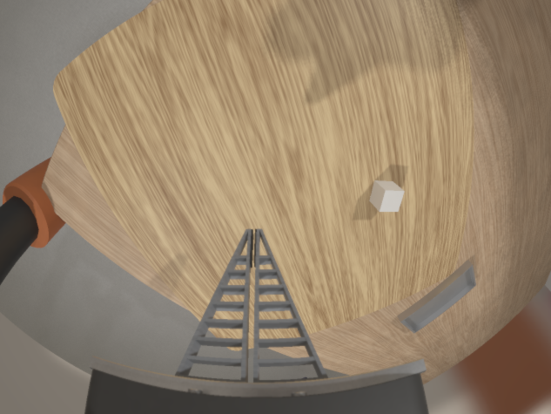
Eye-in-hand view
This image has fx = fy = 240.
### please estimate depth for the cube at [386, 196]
That's 7.9 in.

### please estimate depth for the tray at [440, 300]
That's 13.9 in.

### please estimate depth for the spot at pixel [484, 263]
That's 13.0 in.

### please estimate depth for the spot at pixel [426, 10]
That's 5.3 in.

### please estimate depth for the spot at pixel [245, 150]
That's 7.5 in.

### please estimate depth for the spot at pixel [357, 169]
That's 8.2 in.

